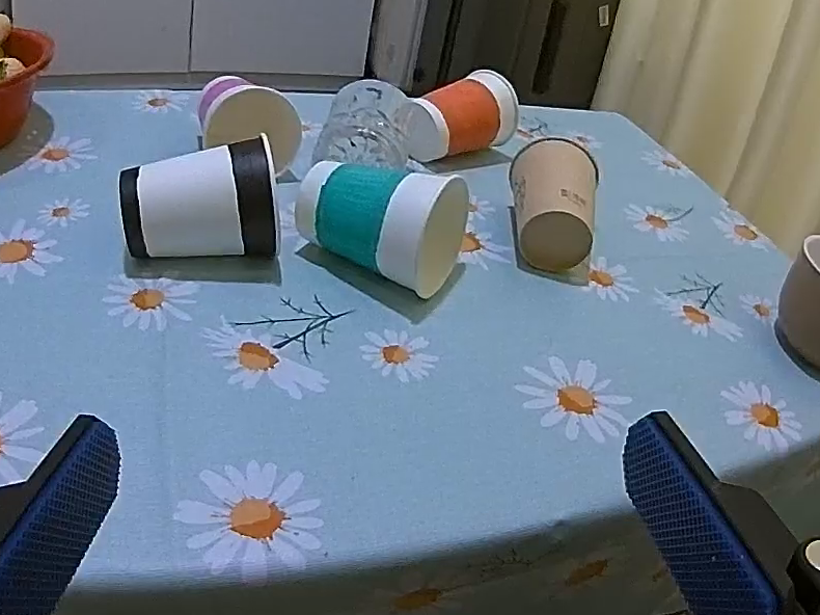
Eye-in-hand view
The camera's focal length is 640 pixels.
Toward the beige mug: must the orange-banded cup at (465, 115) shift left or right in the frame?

Right

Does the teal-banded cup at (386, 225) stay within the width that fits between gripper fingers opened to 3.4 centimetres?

Nope

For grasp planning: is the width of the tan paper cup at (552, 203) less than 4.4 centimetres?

Nope

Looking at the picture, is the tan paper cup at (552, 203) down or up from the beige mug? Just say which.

Up

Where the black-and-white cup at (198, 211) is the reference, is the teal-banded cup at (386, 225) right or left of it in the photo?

Right

